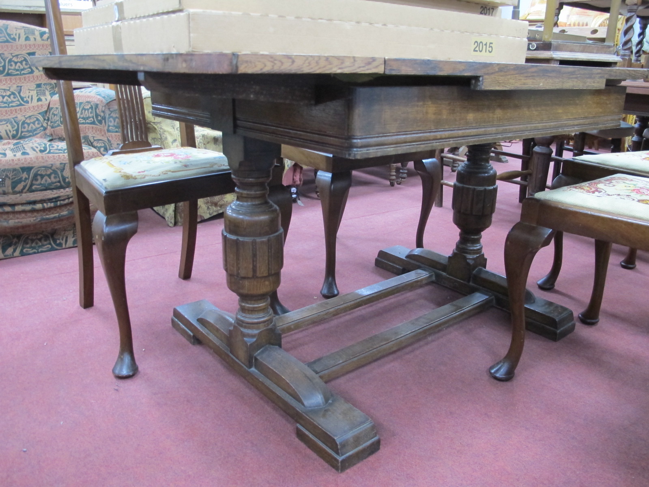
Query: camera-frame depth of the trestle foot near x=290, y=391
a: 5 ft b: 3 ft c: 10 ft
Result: a
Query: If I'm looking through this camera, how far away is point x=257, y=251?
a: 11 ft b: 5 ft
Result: b
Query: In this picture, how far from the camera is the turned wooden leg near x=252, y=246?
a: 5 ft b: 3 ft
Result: a
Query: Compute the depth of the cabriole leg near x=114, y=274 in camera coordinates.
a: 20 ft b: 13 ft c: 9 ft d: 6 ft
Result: d
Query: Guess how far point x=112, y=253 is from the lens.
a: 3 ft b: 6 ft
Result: b
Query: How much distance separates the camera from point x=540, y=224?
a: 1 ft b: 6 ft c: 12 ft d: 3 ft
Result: b
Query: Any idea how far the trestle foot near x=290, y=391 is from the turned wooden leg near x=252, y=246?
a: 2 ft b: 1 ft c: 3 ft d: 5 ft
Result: b
